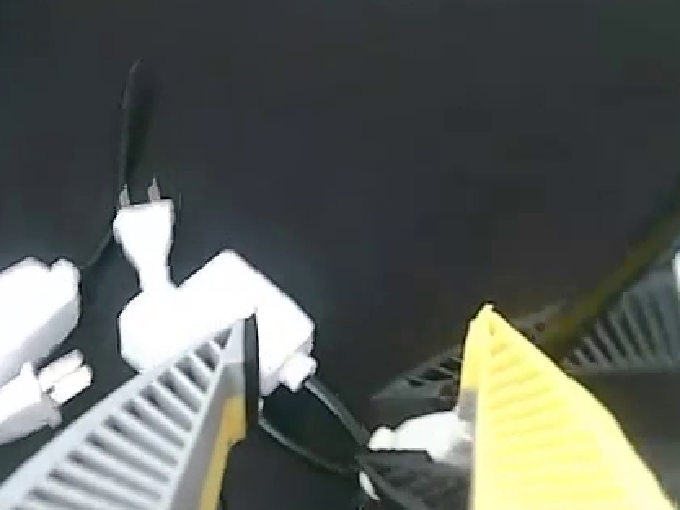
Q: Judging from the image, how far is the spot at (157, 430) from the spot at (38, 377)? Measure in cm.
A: ~18.1 centimetres
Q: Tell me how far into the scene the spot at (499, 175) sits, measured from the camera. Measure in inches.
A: Maybe 13.1 inches.
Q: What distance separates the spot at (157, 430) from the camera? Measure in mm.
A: Depth: 96 millimetres.
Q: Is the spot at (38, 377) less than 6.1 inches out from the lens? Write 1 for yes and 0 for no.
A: 0
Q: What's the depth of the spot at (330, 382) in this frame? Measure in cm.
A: Looks like 27.3 centimetres.
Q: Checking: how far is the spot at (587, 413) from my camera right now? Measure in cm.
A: Depth: 10.0 centimetres.
